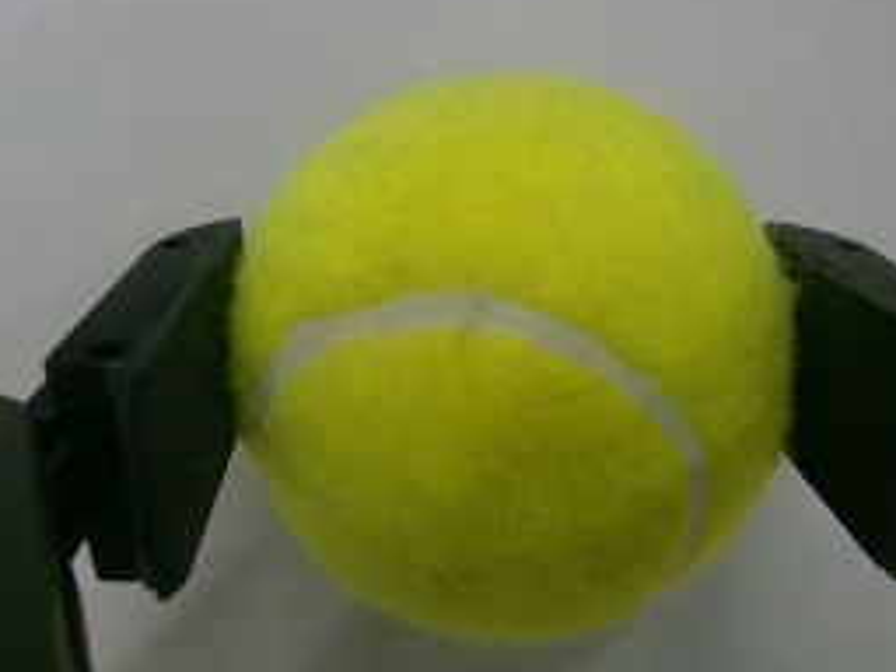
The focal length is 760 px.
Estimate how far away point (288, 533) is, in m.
0.117
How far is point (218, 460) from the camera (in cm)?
9.4
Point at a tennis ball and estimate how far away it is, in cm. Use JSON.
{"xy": [509, 323], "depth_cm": 7.4}
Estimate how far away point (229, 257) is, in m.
0.100
